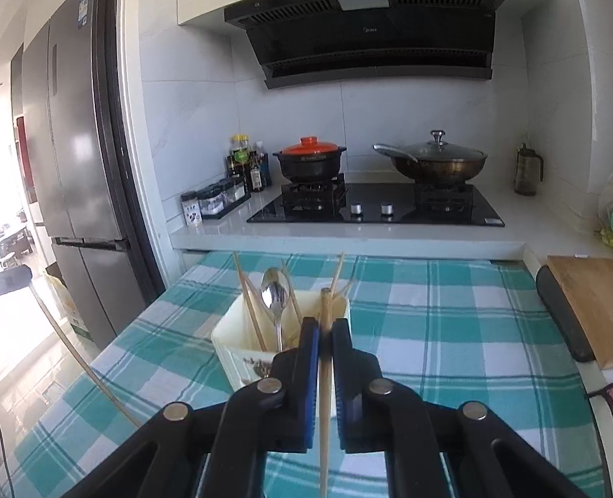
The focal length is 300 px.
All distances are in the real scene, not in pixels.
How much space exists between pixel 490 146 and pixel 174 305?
122.0 cm

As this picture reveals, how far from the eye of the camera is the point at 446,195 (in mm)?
828

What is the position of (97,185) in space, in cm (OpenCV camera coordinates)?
(-74.1, -21.8, 86.9)

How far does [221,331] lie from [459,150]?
2.677 ft

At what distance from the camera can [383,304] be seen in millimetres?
570

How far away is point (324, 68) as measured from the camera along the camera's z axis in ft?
3.286

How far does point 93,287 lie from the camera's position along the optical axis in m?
1.182

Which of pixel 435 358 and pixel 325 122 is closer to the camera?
pixel 435 358

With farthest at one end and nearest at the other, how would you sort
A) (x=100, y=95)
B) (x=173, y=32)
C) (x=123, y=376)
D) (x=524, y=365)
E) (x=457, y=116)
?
1. (x=457, y=116)
2. (x=173, y=32)
3. (x=100, y=95)
4. (x=123, y=376)
5. (x=524, y=365)

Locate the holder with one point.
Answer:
(235,348)

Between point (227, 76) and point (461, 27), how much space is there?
96.5 centimetres

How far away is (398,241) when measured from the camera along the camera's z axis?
2.290ft

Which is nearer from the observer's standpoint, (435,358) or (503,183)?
(435,358)

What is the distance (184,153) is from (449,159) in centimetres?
85.2

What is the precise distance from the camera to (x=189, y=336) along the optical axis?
0.547 metres

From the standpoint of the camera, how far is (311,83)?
112.1cm

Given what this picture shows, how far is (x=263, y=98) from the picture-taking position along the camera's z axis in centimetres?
120.5

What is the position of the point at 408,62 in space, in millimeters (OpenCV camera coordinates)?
(362, -676, 901)
